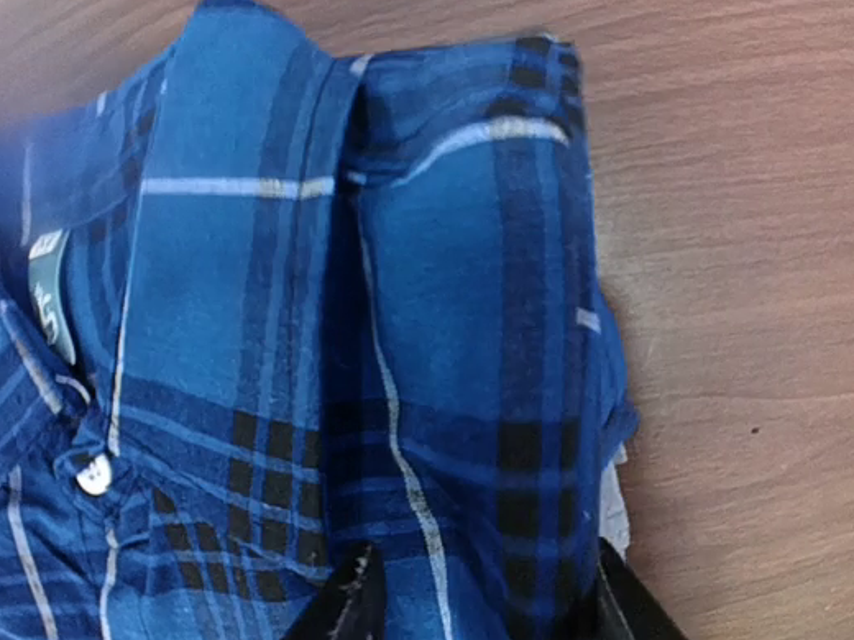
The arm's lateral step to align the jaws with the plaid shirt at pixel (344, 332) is 1in to the left.
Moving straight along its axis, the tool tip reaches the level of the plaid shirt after 1in.
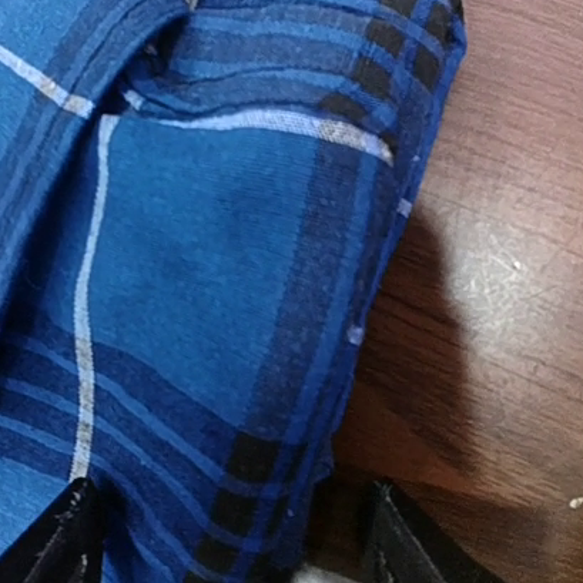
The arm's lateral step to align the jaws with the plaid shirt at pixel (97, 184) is 1in to the left.
